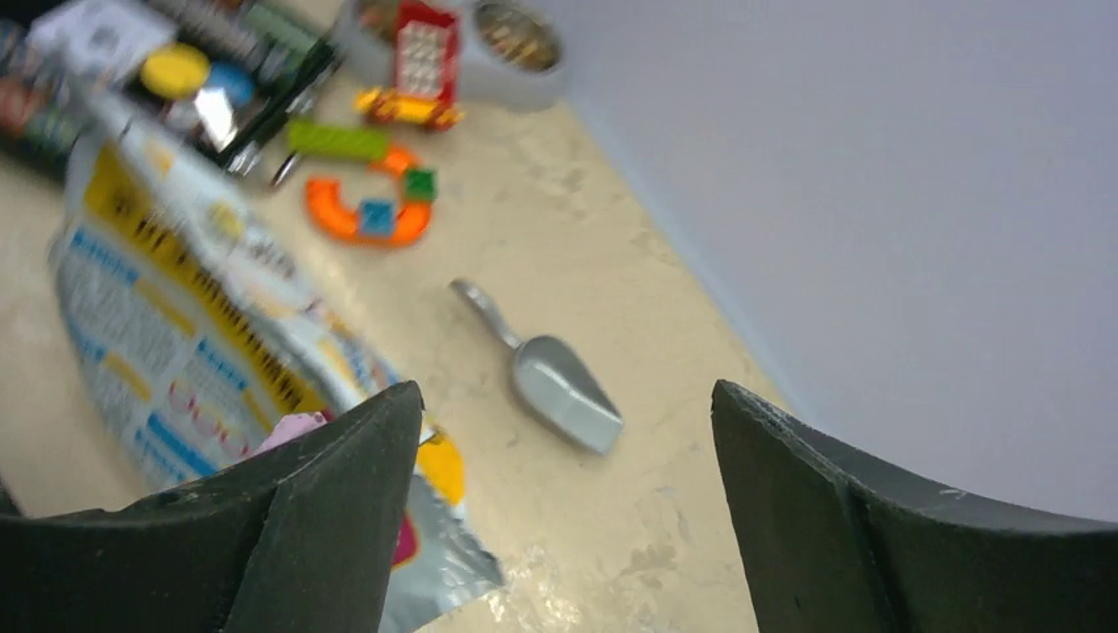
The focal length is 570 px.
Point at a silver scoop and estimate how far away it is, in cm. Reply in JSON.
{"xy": [557, 388], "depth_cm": 60.3}
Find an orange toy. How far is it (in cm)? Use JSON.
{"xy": [331, 214], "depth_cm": 56.5}
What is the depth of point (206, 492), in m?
0.075
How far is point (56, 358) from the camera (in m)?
0.428
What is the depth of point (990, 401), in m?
0.634
